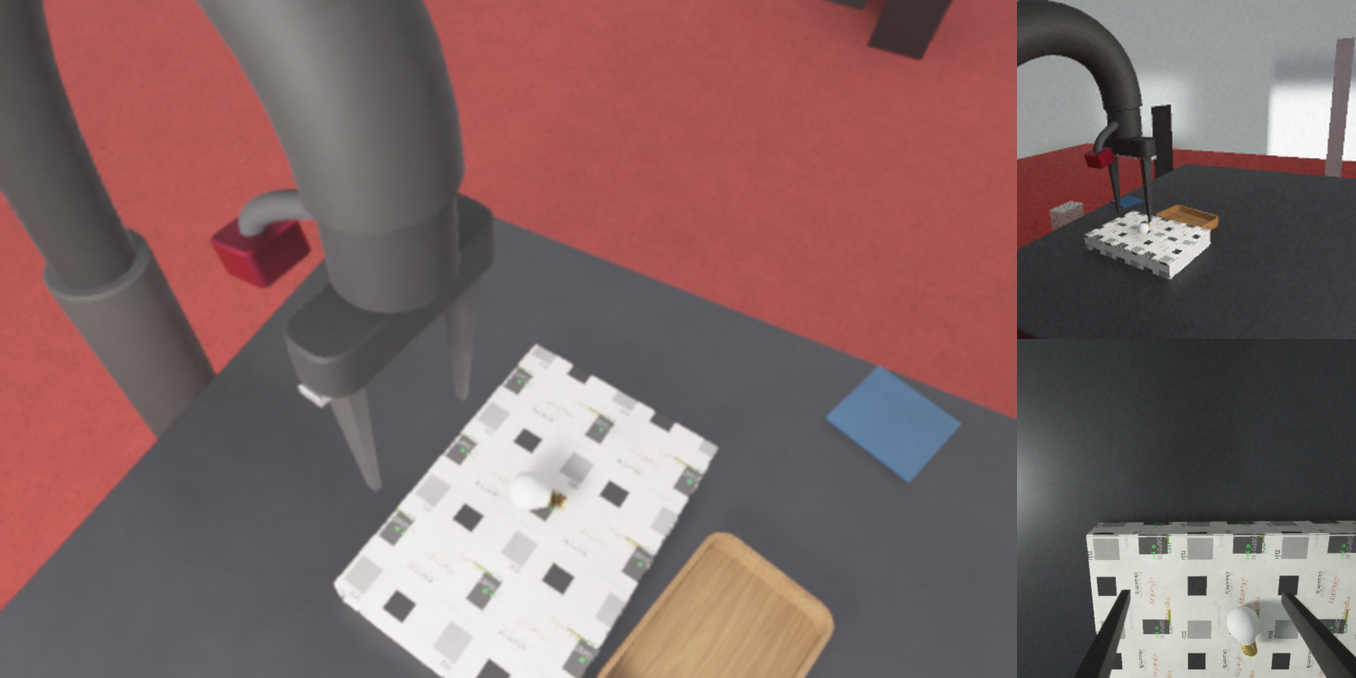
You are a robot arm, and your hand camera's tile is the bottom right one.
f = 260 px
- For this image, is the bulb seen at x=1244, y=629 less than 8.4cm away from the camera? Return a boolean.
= False
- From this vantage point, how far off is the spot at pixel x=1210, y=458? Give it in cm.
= 22.1
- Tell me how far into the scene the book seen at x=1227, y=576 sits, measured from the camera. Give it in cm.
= 21.1
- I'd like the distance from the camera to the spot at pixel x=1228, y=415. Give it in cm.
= 21.3
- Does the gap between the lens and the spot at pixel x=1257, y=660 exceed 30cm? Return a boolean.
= False
